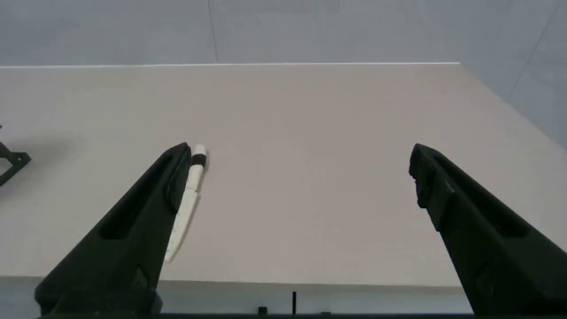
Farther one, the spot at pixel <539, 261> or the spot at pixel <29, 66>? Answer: spot at pixel <29, 66>
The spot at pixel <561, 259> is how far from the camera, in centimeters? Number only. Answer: 6.8
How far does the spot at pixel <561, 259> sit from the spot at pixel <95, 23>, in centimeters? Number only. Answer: 90.7
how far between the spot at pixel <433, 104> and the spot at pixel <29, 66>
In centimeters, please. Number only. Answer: 101.4
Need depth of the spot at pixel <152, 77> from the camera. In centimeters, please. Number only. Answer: 67.0
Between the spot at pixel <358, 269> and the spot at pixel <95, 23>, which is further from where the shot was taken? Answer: spot at pixel <95, 23>
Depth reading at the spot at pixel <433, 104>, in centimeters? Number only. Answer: 57.3
